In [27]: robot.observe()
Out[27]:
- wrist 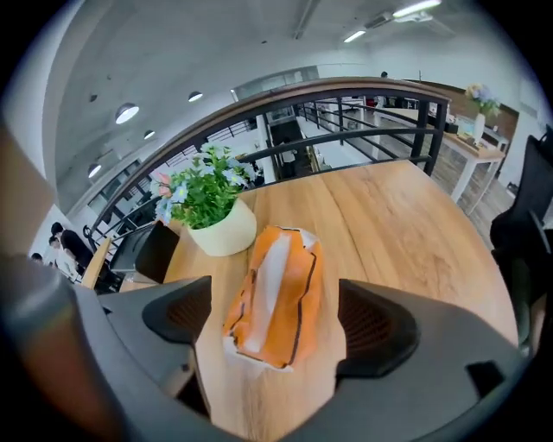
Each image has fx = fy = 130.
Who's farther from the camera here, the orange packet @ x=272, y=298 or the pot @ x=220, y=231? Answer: pot
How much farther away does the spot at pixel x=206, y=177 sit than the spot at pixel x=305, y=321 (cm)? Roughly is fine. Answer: 7
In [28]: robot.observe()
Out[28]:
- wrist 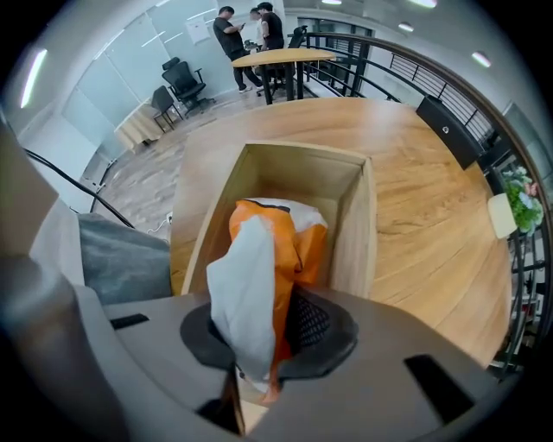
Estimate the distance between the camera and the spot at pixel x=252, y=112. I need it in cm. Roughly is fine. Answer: 28
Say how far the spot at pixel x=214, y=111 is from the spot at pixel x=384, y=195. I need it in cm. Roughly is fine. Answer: 271
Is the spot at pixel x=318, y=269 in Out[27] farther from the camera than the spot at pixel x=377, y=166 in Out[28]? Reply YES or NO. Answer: NO.
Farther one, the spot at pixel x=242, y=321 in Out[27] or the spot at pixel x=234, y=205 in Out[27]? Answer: spot at pixel x=234, y=205 in Out[27]
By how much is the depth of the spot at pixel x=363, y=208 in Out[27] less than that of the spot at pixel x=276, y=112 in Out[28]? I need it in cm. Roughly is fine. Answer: 4
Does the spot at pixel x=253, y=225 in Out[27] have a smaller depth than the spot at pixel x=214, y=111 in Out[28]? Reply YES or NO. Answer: YES.
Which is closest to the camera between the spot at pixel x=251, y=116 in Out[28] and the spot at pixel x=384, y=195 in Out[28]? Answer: spot at pixel x=384, y=195 in Out[28]
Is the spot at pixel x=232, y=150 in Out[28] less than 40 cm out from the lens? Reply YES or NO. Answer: YES.
